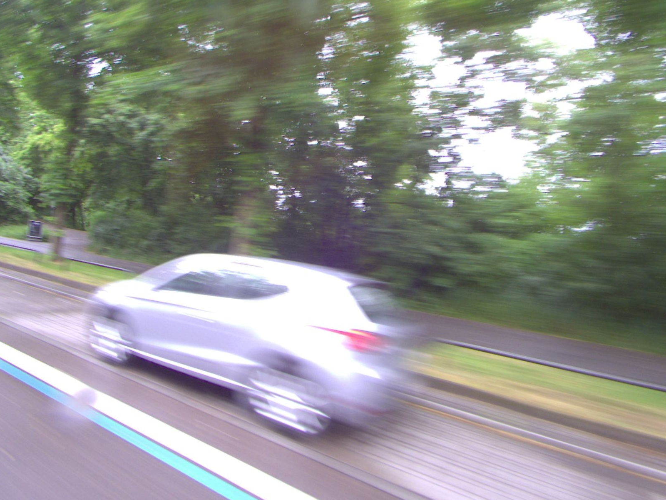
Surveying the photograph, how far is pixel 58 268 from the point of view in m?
11.6

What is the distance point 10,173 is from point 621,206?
36871 mm

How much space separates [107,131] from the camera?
19.9 m

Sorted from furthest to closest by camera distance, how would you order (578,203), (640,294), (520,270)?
(520,270) > (578,203) > (640,294)

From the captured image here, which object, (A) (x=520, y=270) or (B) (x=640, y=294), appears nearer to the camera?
(B) (x=640, y=294)

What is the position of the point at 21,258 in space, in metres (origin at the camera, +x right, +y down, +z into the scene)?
(-9.82, 0.26, 12.79)

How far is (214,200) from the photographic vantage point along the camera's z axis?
24.8m

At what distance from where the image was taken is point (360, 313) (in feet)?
12.9

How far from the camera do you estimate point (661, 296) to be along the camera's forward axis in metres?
9.46

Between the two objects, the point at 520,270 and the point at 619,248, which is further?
the point at 520,270

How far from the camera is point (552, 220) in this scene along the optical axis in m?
13.6

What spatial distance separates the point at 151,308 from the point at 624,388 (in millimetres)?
6153

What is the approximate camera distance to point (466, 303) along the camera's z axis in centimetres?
1139

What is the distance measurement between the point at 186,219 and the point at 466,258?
43.2 feet

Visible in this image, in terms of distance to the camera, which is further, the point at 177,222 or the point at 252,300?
the point at 177,222

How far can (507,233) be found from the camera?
1333 centimetres

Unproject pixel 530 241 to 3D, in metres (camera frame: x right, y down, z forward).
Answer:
(6.34, -0.24, 13.30)

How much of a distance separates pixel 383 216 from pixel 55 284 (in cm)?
1049

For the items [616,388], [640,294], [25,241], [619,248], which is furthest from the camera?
[25,241]

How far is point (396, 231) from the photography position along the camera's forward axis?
12319 millimetres

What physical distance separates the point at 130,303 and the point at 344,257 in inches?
446

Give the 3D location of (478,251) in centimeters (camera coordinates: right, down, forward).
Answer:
(428, 4, 1218)

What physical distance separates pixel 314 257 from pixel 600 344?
11498 millimetres
